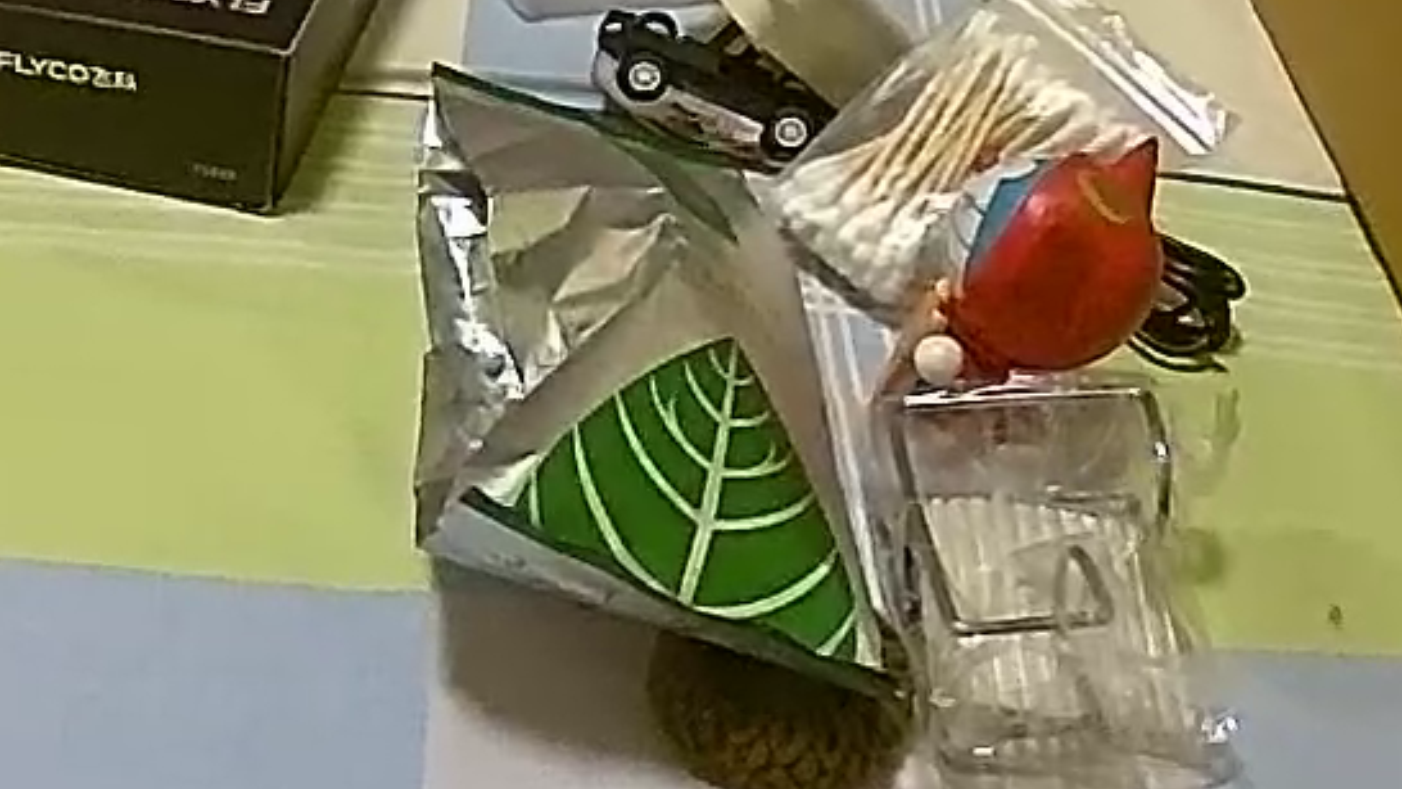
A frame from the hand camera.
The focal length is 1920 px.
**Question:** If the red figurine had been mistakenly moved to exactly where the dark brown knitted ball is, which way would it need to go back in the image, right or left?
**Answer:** Right.

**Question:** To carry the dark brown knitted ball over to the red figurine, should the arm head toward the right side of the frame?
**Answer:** Yes.

